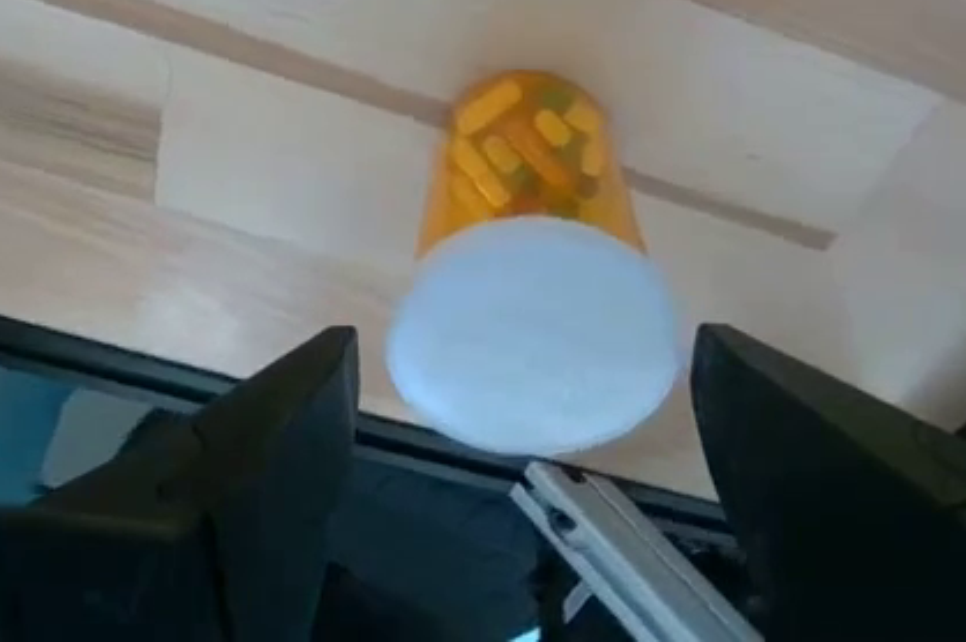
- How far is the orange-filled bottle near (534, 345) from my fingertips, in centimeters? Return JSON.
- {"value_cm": 0.3}
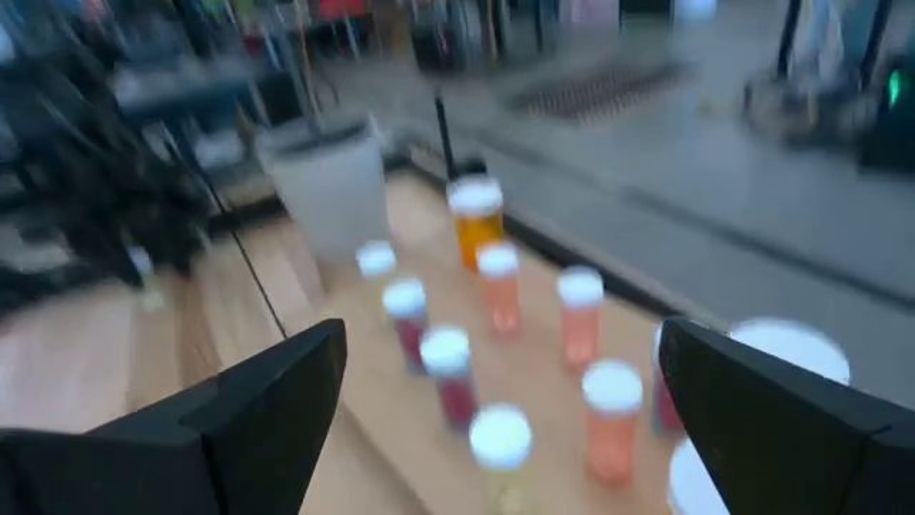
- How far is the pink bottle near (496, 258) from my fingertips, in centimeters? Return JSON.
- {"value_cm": 20.7}
